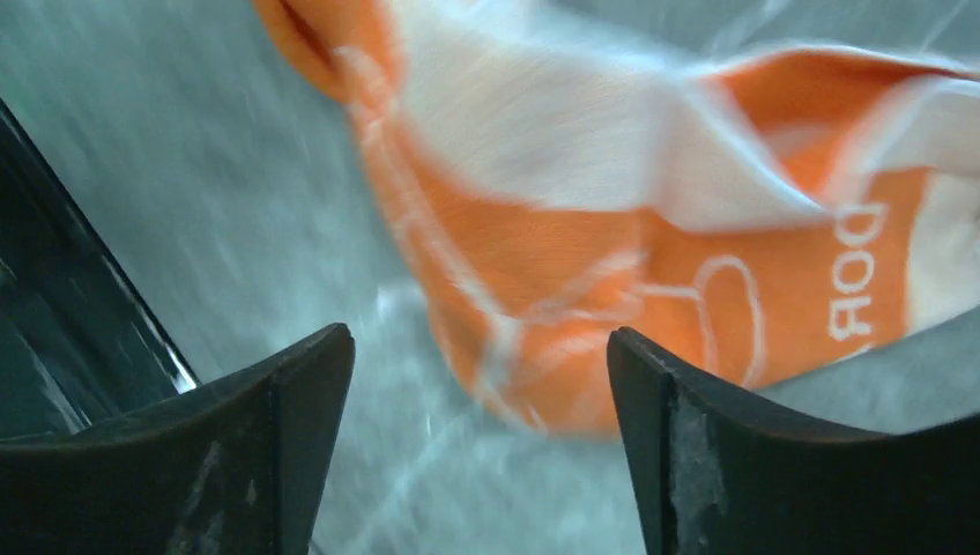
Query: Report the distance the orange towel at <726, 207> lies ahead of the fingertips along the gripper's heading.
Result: about 119 mm
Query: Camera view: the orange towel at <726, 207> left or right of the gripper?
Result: right
